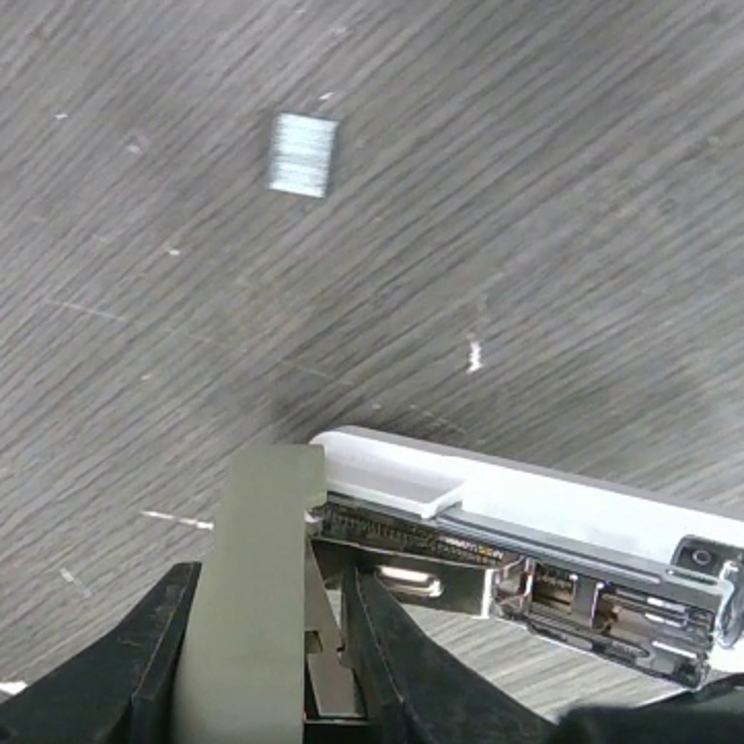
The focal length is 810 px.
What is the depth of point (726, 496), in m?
0.187
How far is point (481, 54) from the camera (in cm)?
14.9
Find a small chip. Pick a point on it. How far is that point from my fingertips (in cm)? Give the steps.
Where the fingertips would meet: pixel (267, 584), depth ≈ 14.9 cm
Small chip: pixel (305, 138), depth ≈ 16.3 cm
Forward = object depth − fingertip depth = 16.3 − 14.9 = 1.4 cm
Right of the fingertips ≈ 0.7 cm
Down from the fingertips ≈ -8.9 cm
Total distance = √(forward² + right² + down²) = √(1.4² + 0.7² + (-8.9)²) = 9.0 cm
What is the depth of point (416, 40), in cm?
15.0
